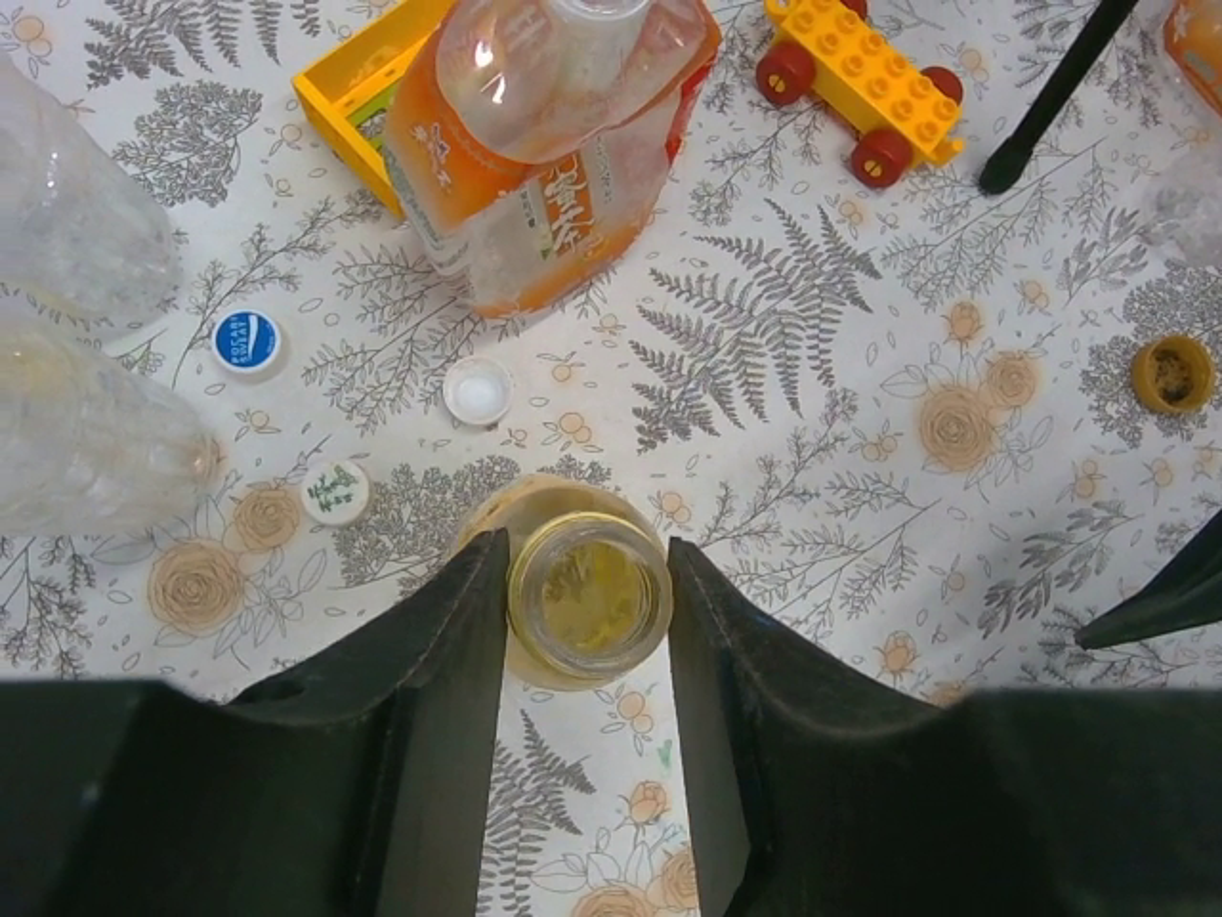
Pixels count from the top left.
The span of the pale printed cap at <338, 490> from edge to edge is 1.2 in.
The scene depth at the dull yellowish cap at <1169, 375> is 15.6 in.
The real-world distance between the yellow toy tray at <354, 86> and the dull yellowish cap at <1169, 375> is approximately 17.3 in.
The width across the plain white cap at <480, 392> works out to 1.2 in.
Edge to edge, the blue-and-white cap at <245, 342> spans 1.1 in.
